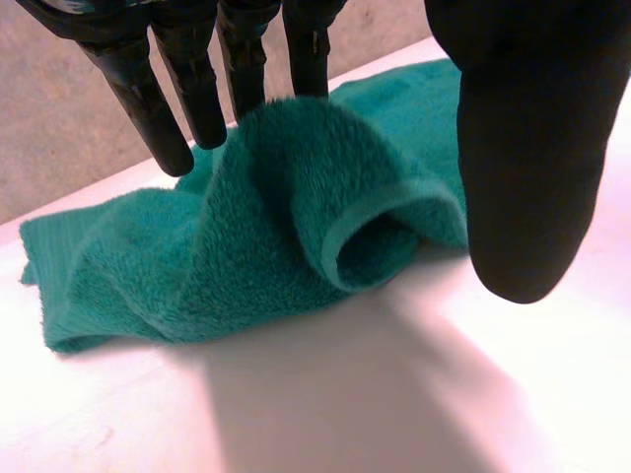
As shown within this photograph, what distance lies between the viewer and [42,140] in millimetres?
590

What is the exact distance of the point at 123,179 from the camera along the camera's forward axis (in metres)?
0.600

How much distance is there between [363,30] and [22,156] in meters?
0.603

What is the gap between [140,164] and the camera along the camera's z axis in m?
0.642

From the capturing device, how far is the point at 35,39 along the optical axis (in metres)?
0.541

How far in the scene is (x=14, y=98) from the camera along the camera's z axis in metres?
0.558

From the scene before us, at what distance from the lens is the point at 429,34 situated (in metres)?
0.746

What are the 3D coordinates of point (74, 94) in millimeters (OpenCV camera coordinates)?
(-367, -221, 581)

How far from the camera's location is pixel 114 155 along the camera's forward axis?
63.4 cm

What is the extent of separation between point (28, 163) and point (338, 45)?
0.548 meters

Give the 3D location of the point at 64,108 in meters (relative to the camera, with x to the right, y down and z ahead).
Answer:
(-0.384, -0.200, 0.584)

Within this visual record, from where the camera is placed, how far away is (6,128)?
1.865 ft

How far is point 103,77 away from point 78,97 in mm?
48

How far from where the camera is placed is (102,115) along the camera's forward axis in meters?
0.606

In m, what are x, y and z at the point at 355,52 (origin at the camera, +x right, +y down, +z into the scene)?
(0.072, -0.345, 0.709)
